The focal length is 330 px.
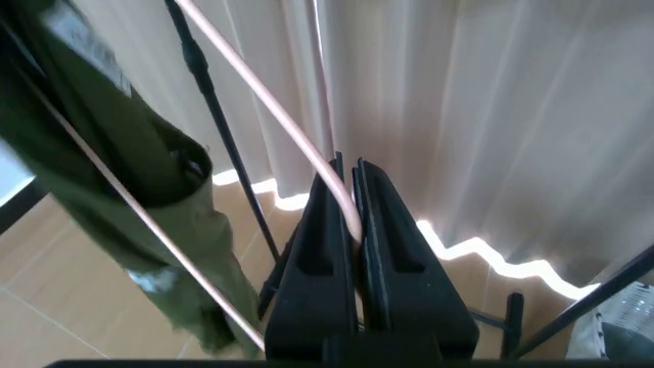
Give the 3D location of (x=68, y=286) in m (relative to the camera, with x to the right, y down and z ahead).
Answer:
(-0.883, 0.350, 1.126)

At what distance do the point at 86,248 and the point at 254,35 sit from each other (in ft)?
3.46

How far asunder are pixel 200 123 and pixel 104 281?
64.8cm

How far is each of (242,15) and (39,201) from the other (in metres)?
1.34

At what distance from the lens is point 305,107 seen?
0.81 m

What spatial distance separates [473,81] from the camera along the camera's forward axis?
0.59 meters

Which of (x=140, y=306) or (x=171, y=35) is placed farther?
(x=140, y=306)

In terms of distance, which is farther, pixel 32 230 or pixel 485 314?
pixel 32 230

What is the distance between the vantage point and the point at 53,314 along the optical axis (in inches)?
42.42

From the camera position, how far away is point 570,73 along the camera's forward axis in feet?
1.72

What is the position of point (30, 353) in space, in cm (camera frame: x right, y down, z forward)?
(-91.5, 52.1, 101.4)

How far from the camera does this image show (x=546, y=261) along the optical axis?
0.85 meters

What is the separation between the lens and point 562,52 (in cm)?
50.7

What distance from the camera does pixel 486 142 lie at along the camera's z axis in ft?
2.23

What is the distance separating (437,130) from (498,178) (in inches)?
7.21

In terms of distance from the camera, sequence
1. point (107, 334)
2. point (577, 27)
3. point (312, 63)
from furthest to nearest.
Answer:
1. point (107, 334)
2. point (312, 63)
3. point (577, 27)

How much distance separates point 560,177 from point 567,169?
0.88 inches

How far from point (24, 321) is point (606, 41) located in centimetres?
166.2

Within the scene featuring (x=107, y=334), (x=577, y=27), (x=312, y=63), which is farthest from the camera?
(x=107, y=334)

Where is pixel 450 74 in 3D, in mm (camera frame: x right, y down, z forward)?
(228, -202, 597)

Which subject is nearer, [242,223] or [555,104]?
[555,104]

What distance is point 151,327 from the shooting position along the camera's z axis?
101.9 cm

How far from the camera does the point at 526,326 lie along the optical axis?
0.84m
